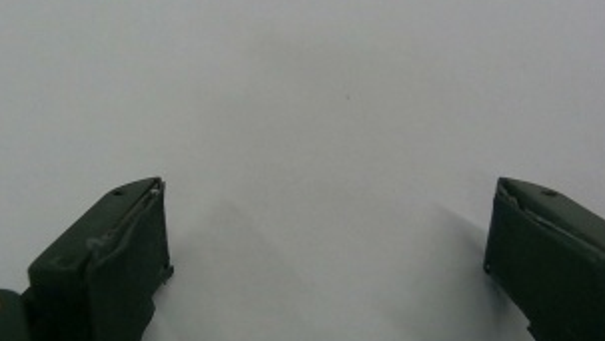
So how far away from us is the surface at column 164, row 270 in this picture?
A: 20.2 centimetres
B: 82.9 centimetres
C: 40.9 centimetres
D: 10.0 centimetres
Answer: D
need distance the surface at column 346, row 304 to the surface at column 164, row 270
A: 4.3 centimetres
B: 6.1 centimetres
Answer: A
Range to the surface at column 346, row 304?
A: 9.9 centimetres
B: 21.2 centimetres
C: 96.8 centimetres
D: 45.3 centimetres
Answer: A
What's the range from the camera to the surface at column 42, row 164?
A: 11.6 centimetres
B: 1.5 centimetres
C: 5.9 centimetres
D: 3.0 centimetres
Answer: A
